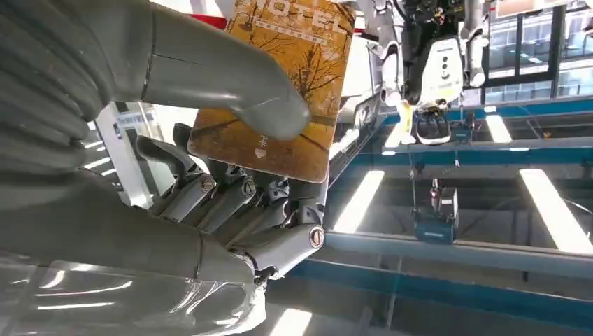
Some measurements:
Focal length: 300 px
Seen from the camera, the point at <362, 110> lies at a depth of seventeen feet.
